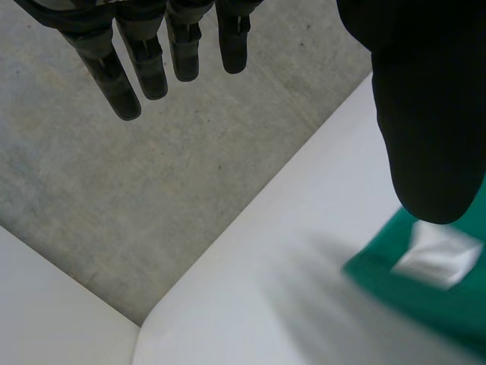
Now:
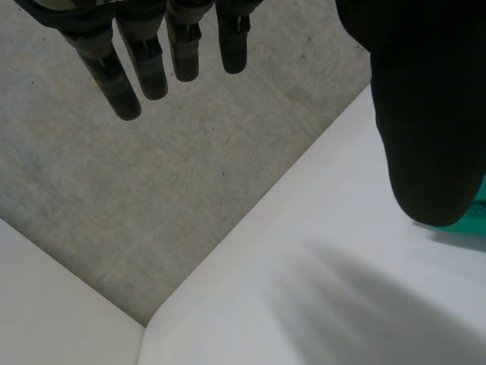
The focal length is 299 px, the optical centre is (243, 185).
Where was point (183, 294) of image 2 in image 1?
[179, 292]
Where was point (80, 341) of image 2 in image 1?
[70, 343]
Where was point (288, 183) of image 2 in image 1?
[287, 176]
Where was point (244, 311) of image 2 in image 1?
[243, 310]
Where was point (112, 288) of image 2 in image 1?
[106, 287]
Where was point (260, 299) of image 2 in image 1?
[259, 297]
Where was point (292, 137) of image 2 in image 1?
[291, 129]
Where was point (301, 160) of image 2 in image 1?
[300, 153]
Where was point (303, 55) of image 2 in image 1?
[302, 44]
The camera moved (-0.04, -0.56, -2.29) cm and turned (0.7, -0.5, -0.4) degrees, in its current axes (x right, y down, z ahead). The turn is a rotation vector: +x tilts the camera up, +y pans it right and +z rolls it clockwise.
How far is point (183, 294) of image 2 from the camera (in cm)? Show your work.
Same point in image 1: (179, 292)
Lens distortion: small
Without the rotation = (179, 292) rotated by (-0.7, 0.5, 0.4) degrees = (181, 295)
Disparity in x = 181 - 183 = -2 px, too small to triangulate
Depth by eye ~ 60.0 cm
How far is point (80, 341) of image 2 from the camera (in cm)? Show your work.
Same point in image 1: (70, 343)
Lens distortion: small
Without the rotation = (70, 343) rotated by (-0.7, 0.5, 0.4) degrees = (71, 346)
Disparity in x = 71 - 80 = -9 px, too small to triangulate
Depth by eye ~ 46.8 cm
